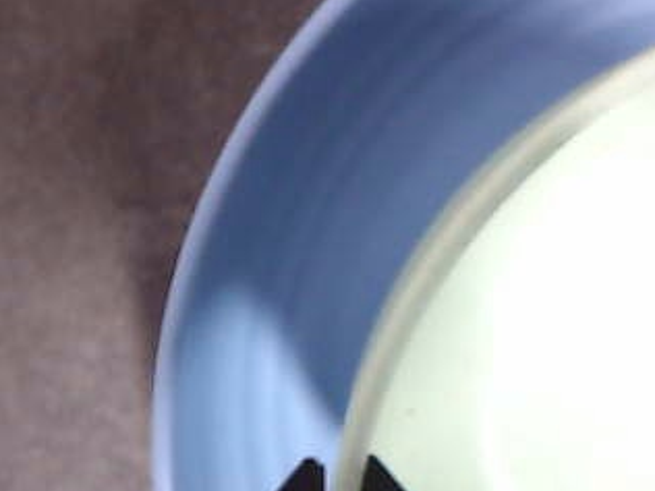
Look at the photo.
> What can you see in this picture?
A close view of a pale, round dish sitting in or over a larger blue dish on a brownish surface, with two dark gripper tips at the bottom edge.
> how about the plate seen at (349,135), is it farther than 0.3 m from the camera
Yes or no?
No.
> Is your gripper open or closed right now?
It isn't fully closed, as there is a small gap between its two dark tips.
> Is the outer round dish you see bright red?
No, it's blue.
